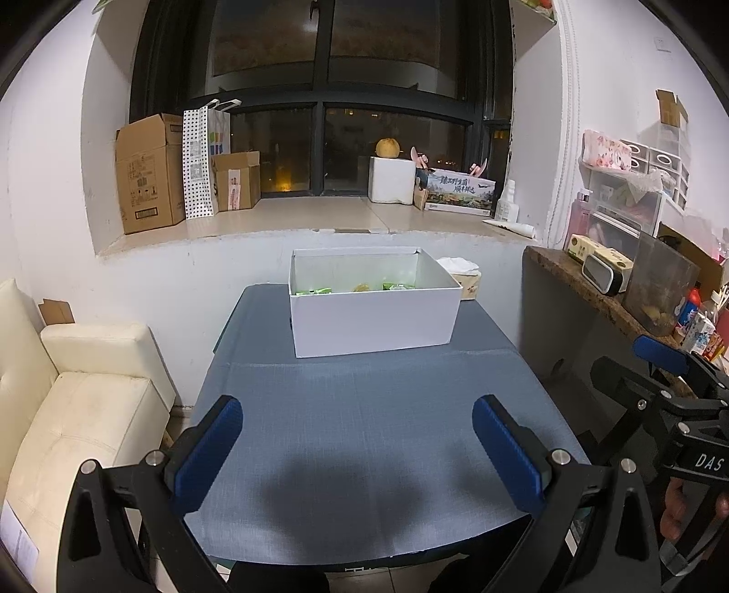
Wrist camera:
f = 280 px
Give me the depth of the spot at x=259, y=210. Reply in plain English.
The distance from the camera to the spot at x=259, y=210 comes out to 34.8 inches.
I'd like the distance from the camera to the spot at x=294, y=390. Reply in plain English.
Seen from the camera, the spot at x=294, y=390 lies at a depth of 15.8 inches.
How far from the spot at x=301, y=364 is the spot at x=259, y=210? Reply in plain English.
A straight line from the spot at x=259, y=210 to the spot at x=301, y=364 would be 26.5 inches long.
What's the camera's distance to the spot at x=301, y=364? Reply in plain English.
In camera coordinates, the spot at x=301, y=364 has a depth of 17.7 inches.
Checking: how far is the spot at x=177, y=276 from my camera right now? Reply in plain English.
The spot at x=177, y=276 appears at a camera distance of 25.9 inches.
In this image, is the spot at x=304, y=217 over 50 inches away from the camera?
No.
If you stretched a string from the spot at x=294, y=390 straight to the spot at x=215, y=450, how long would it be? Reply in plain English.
The spot at x=294, y=390 and the spot at x=215, y=450 are 13.0 inches apart.
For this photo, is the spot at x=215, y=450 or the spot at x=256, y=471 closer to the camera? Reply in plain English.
Between the spot at x=215, y=450 and the spot at x=256, y=471, the lens is nearest to the spot at x=215, y=450.
